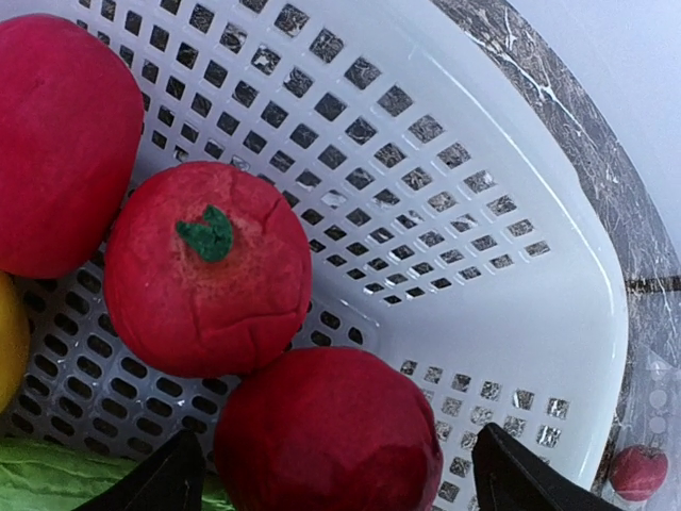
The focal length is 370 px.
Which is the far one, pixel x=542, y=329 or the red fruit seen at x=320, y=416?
Pixel x=542, y=329
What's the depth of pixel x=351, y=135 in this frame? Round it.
About 9cm
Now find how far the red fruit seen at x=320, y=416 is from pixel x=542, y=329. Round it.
About 8cm
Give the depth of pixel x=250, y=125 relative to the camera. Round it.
About 10cm
